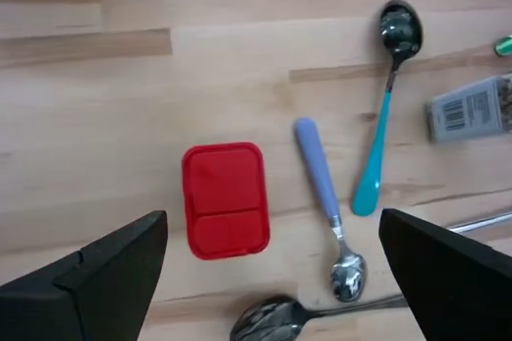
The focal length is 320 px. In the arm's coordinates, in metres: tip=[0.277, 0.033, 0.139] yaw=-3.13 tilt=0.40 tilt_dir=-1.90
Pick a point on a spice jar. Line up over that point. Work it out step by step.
Spice jar: at (505, 104)
Where the gripper would land: (244, 203)
Error right in the picture ≈ 0.179 m
Error up in the picture ≈ 0.064 m
Picture right, in the arm's axes = (cos(yaw), sin(yaw)) = (cos(-3.13), sin(-3.13)) = (-1.000, -0.012)
Picture up, in the arm's axes = (-sin(yaw), cos(yaw)) = (0.012, -1.000)
Move = error right × picture right + error up × picture up = 0.179 × (-1.000, -0.012) + 0.064 × (0.012, -1.000) = (-0.178, -0.066) m
Goal = tip + move = (0.277, 0.033) + (-0.178, -0.066) = (0.099, -0.033) m
Length of the move = √((-0.178)² + (-0.066)²) = 0.190 m
Lined up before the move (within 0.02 m)? 0.190 ≥ 0.02, so no
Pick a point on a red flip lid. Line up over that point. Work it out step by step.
Red flip lid: at (221, 167)
Where the gripper would land: (244, 203)
Error right in the picture ≈ -0.014 m
Error up in the picture ≈ 0.021 m
Picture right, in the arm's axes = (cos(yaw), sin(yaw)) = (cos(-3.13), sin(-3.13)) = (-1.000, -0.012)
Picture up, in the arm's axes = (-sin(yaw), cos(yaw)) = (0.012, -1.000)
Move = error right × picture right + error up × picture up = -0.014 × (-1.000, -0.012) + 0.021 × (0.012, -1.000) = (0.014, -0.021) m
Goal = tip + move = (0.277, 0.033) + (0.014, -0.021) = (0.291, 0.012) m
Length of the move = √(0.014² + (-0.021)²) = 0.025 m
Lined up before the move (within 0.02 m)? 0.025 ≥ 0.02, so no
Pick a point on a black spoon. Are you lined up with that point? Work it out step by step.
Black spoon: at (272, 321)
Where the gripper would land: (244, 203)
Error right in the picture ≈ 0.028 m
Error up in the picture ≈ -0.095 m
Picture right, in the arm's axes = (cos(yaw), sin(yaw)) = (cos(-3.13), sin(-3.13)) = (-1.000, -0.012)
Picture up, in the arm's axes = (-sin(yaw), cos(yaw)) = (0.012, -1.000)
Move = error right × picture right + error up × picture up = 0.028 × (-1.000, -0.012) + (-0.095) × (0.012, -1.000) = (-0.029, 0.095) m
Goal = tip + move = (0.277, 0.033) + (-0.029, 0.095) = (0.248, 0.128) m
Length of the move = √((-0.029)² + 0.095²) = 0.099 m
Lined up (within 0.02 m)? 0.099 ≥ 0.02, so no
